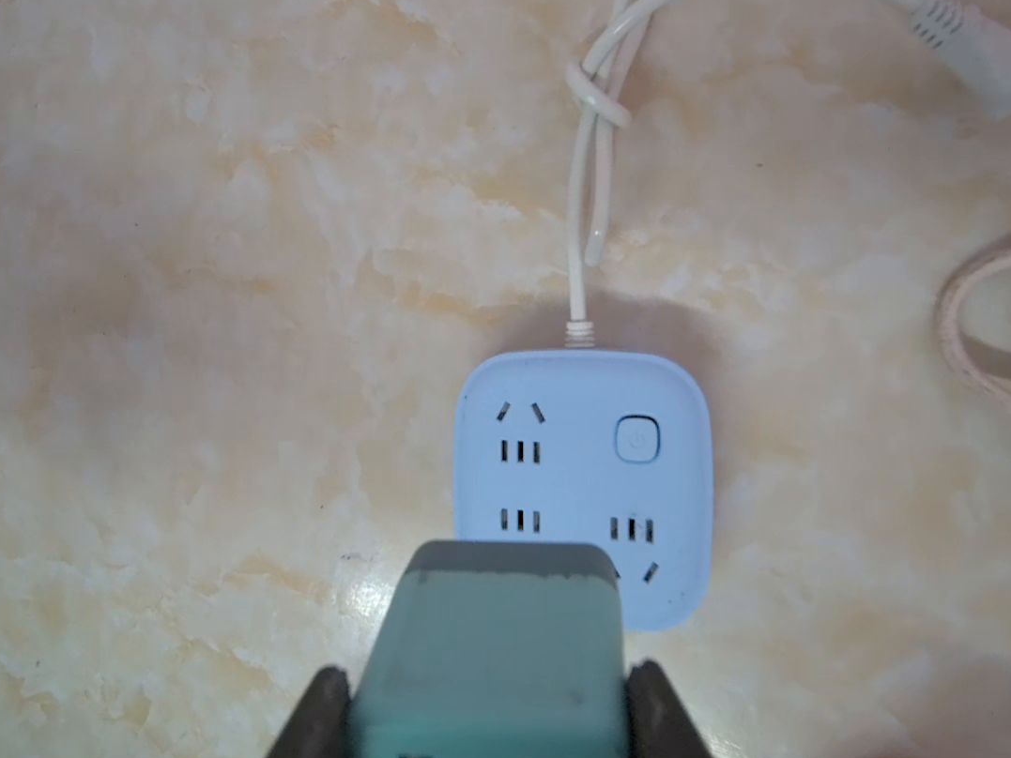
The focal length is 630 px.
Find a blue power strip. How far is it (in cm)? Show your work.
Location: (581, 462)
Opposite edges: (454, 489), (713, 489)
Apparent size = 713 − 454 = 259 px
Real size ≈ 9.7 cm
Distance from the camera = focal length × real size ÷ apparent size = 630 × 9.7 ÷ 259 = 23.6 cm
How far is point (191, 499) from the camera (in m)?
0.322
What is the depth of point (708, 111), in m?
0.252
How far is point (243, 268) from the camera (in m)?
0.311
